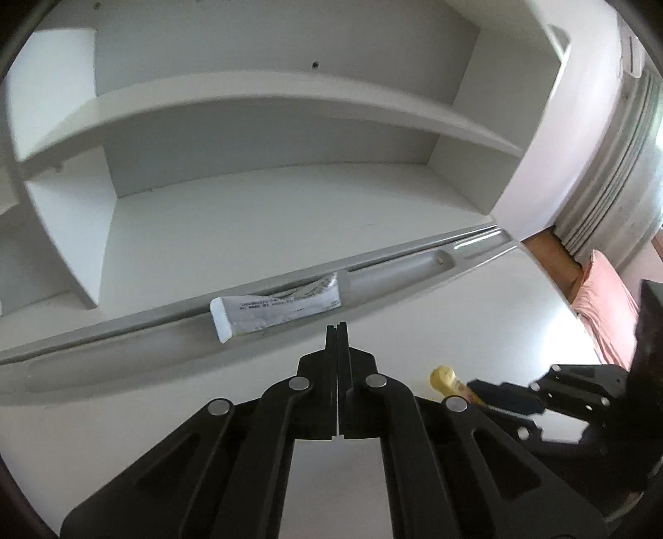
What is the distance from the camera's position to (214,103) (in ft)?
0.282

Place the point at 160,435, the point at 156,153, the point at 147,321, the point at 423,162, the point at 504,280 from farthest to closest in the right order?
the point at 423,162, the point at 504,280, the point at 156,153, the point at 147,321, the point at 160,435

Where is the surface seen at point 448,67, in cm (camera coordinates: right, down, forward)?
(17.0, -29.3, 25.4)

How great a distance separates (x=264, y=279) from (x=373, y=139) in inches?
10.18

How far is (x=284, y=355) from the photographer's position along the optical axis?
15.2 cm

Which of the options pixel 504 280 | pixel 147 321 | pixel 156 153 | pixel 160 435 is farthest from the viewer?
pixel 504 280

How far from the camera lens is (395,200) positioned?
30.3 centimetres

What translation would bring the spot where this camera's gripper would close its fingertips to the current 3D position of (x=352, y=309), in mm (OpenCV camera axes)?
(16, -5, 56)

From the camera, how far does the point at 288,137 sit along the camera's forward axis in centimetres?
26.5

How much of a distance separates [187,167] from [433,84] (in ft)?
1.120

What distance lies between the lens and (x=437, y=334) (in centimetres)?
18.5

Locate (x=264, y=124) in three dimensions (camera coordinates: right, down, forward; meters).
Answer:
(-0.072, -0.157, 0.237)

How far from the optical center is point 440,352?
17.4cm

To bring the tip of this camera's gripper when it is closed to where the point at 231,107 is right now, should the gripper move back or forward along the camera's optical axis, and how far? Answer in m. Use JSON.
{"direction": "back", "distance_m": 0.039}

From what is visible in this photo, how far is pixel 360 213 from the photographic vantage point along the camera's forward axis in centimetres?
26.7

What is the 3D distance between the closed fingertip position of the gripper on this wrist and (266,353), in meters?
0.048

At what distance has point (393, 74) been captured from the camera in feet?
0.795

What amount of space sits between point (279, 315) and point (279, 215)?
0.358ft

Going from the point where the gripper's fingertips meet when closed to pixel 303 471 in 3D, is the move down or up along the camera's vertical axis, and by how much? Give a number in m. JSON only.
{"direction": "down", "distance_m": 0.075}

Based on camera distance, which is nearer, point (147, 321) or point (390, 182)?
point (147, 321)

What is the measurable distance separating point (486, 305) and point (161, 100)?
29.5 cm

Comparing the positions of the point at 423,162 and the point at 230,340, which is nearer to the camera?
the point at 230,340

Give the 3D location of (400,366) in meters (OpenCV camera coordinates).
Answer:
(0.048, 0.067, 0.161)

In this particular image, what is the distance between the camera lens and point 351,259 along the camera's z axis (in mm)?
218

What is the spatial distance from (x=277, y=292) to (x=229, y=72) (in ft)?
0.640

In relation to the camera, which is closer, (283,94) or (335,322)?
(283,94)

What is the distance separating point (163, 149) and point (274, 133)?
0.125m
